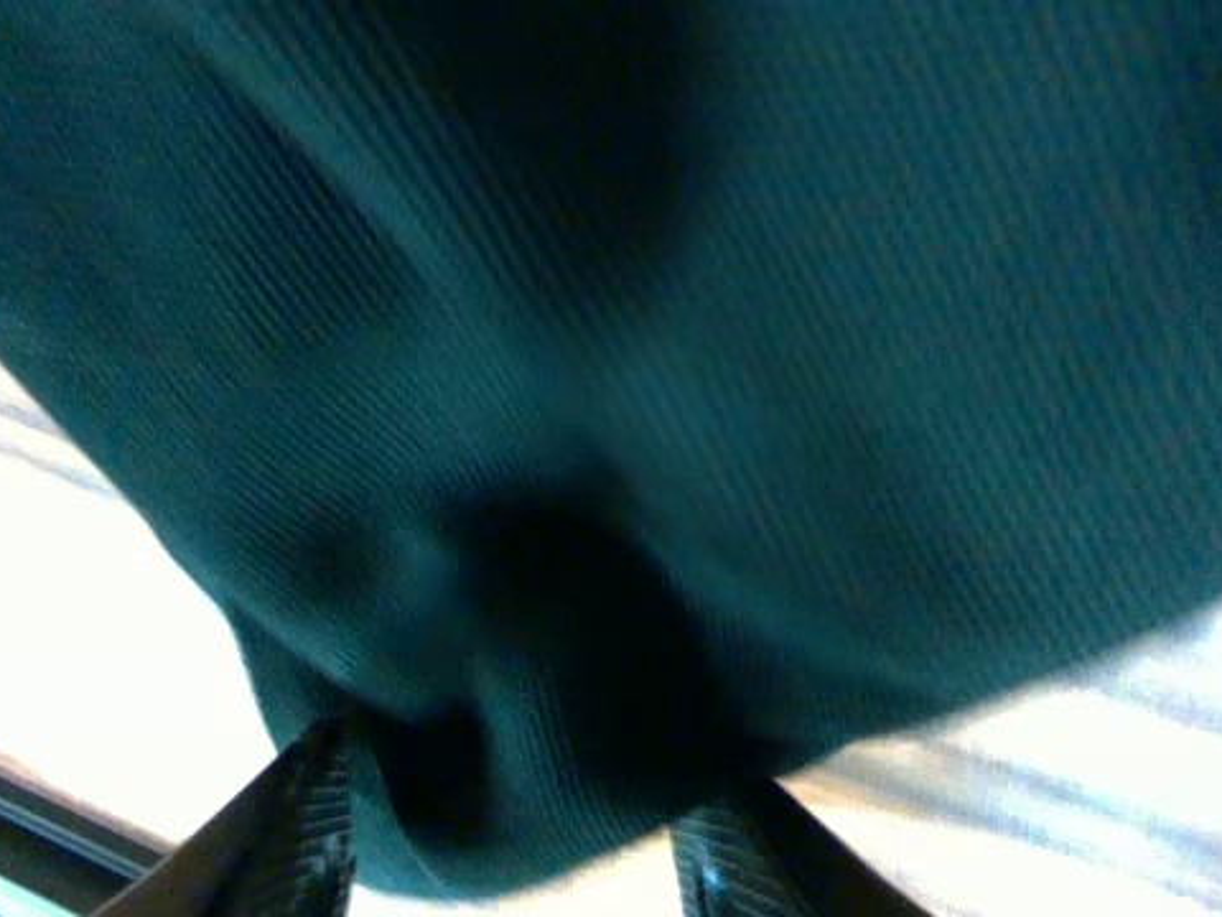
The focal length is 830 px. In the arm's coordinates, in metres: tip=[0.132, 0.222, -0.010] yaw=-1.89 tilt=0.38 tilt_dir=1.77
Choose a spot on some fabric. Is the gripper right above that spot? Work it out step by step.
Fabric: pixel (696, 368)
Where the gripper would land: (529, 759)
Error right in the picture ≈ 0.013 m
Error up in the picture ≈ 0.053 m
Picture right, in the arm's axes = (cos(yaw), sin(yaw)) = (cos(-1.89), sin(-1.89)) = (-0.314, -0.949)
Picture up, in the arm's axes = (-sin(yaw), cos(yaw)) = (0.949, -0.314)
Move = error right × picture right + error up × picture up = 0.013 × (-0.314, -0.949) + 0.053 × (0.949, -0.314) = (0.046, -0.029) m
New position = tip + move = (0.132, 0.222) + (0.046, -0.029) = (0.178, 0.193) m
Length of the move = √(0.046² + (-0.029)²) = 0.054 m
Lined up (within 0.02 m)? 0.054 ≥ 0.02, so no
